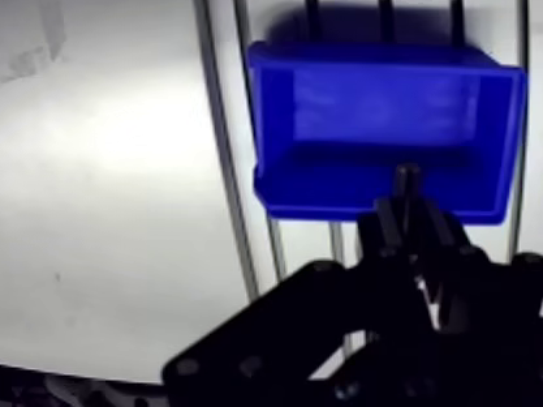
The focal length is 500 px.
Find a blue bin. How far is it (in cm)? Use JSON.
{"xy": [366, 107], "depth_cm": 35.9}
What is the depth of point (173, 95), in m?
0.352
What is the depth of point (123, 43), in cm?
33.7
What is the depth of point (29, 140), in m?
0.371
